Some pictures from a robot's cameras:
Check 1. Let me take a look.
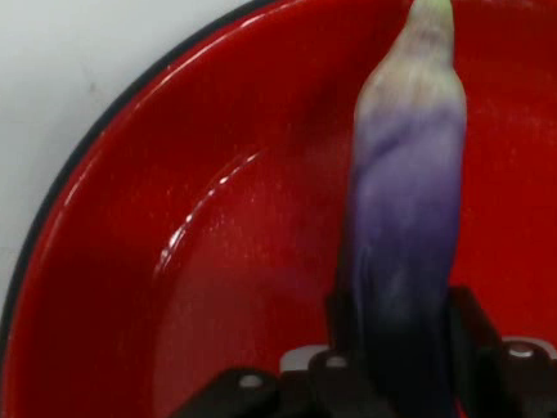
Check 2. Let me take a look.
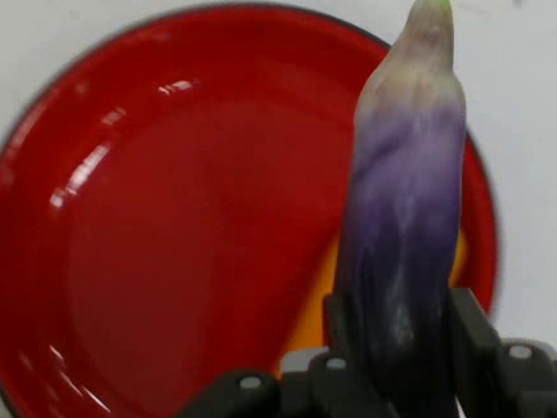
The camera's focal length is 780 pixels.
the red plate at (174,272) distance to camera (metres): 0.385
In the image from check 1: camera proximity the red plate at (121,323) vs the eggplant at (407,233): eggplant
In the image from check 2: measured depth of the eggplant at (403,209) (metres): 0.177
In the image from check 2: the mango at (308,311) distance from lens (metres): 0.372
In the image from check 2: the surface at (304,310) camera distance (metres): 0.374
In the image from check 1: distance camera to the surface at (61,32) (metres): 0.256
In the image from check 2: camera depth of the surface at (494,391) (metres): 0.147
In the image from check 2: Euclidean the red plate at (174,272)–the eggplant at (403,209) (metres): 0.225
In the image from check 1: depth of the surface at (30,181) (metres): 0.249
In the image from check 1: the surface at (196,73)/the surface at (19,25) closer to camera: surface at (196,73)
